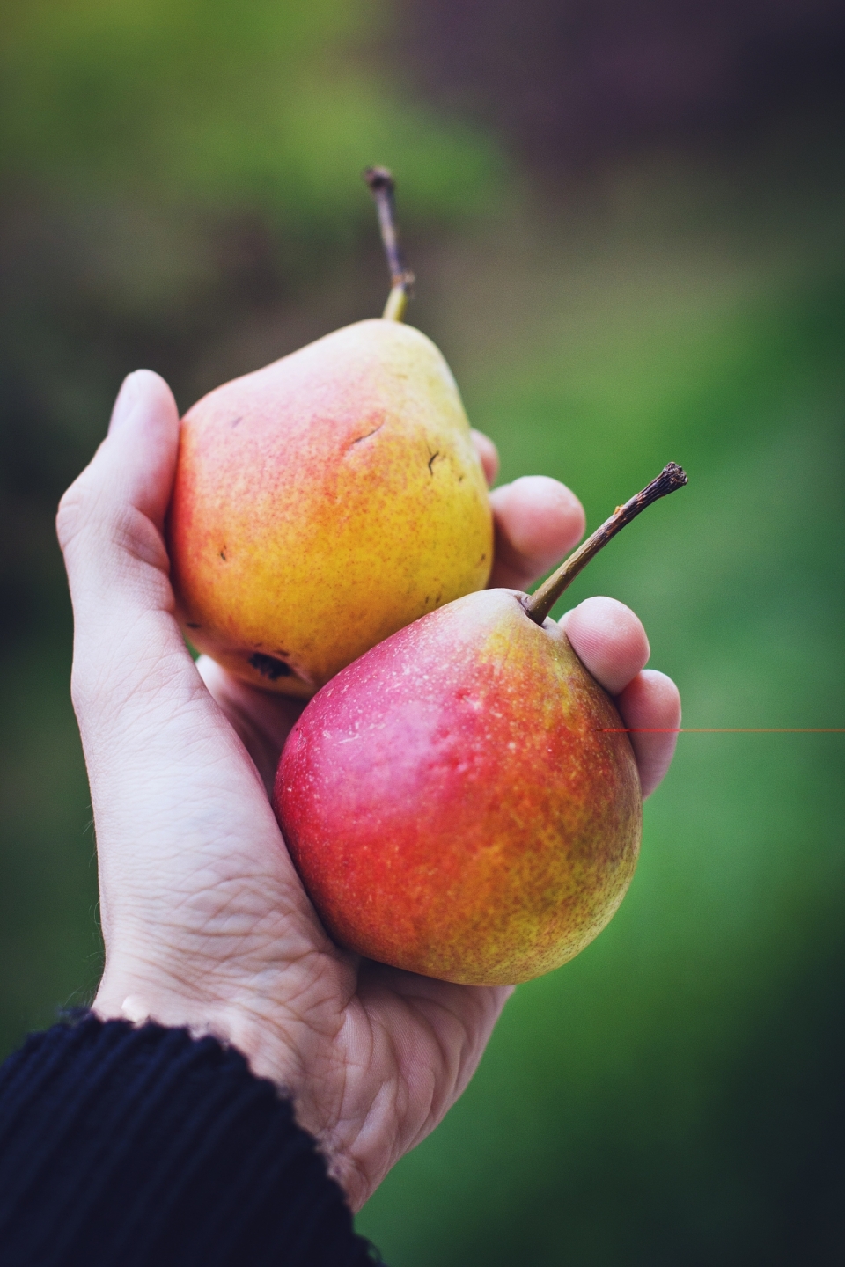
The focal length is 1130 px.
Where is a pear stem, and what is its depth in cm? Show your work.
Pixel: (600, 540)
Endpoints: (527, 612), (679, 466)
Apparent span = √((679 - 527)² + (612 - 466)²) = 211 px
Actual span ≈ 3.7 cm
Distance from the camera = focal length × actual span / apparent span = 1130 × 3.7 / 211 = 19.8 cm
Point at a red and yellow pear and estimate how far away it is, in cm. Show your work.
Pixel: (328, 500)
Endpoints: (245, 678), (389, 176)
Apparent span = √((389 - 245)² + (678 - 176)²) = 522 px
Actual span ≈ 10.1 cm
Distance from the camera = focal length × actual span / apparent span = 1130 × 10.1 / 522 = 21.9 cm
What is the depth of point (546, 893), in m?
0.187
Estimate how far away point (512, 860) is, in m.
0.184
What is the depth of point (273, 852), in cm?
20.3
